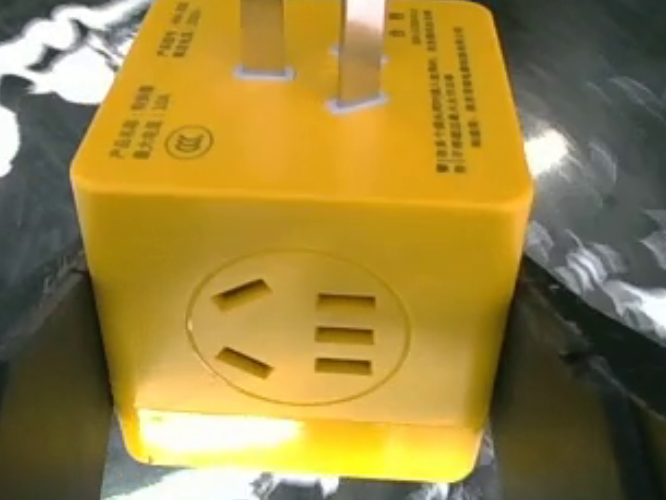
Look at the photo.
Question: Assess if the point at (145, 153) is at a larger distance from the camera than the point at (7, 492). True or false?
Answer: true

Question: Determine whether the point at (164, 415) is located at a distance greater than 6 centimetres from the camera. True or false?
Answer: true

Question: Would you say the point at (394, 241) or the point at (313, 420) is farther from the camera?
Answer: the point at (313, 420)

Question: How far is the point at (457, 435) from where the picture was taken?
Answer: 13.1 centimetres

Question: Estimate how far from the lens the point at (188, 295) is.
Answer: 11.5 centimetres

